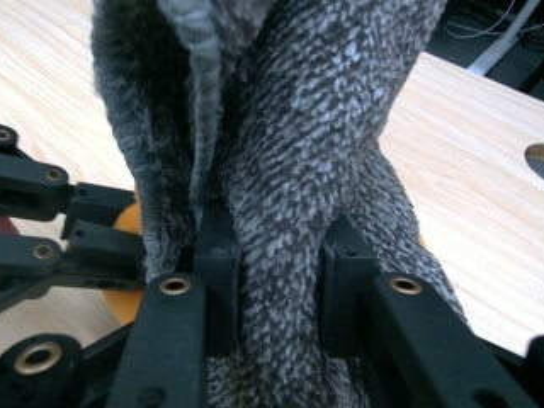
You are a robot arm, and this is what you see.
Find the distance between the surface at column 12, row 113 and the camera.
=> Approximately 0.27 m.
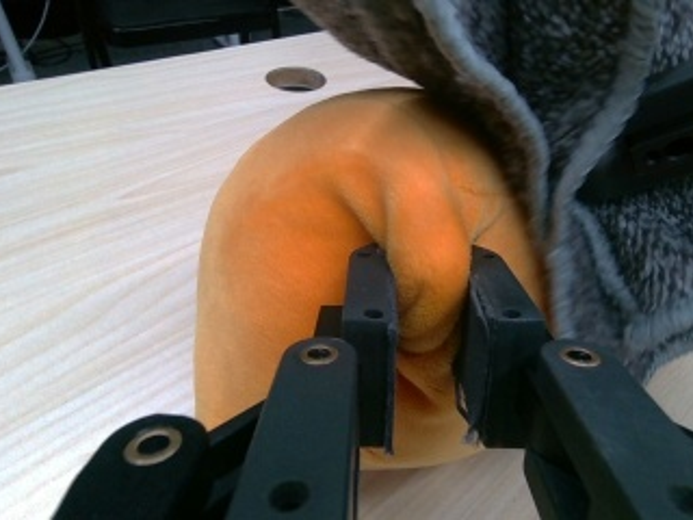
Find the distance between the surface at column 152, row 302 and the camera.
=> Approximately 0.22 m.
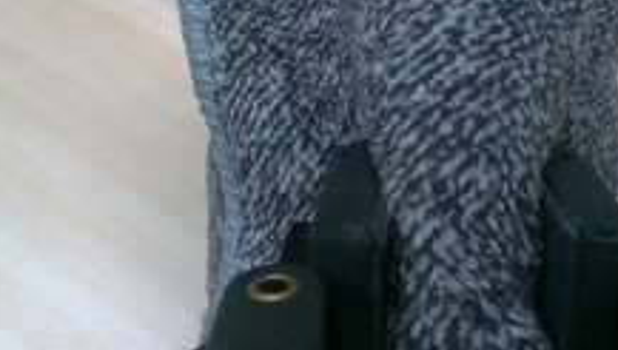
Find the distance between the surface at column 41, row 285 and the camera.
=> Approximately 0.18 m.
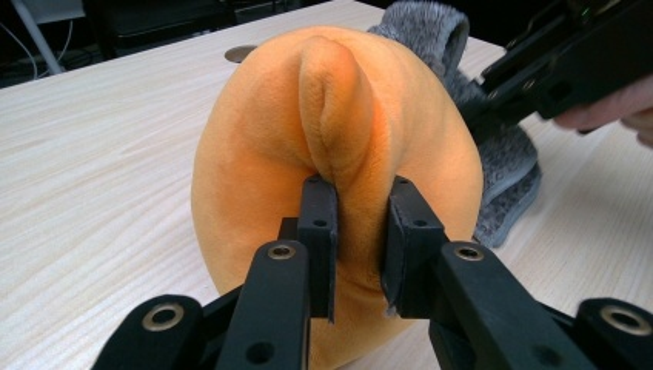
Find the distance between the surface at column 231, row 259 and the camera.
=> Approximately 0.11 m.
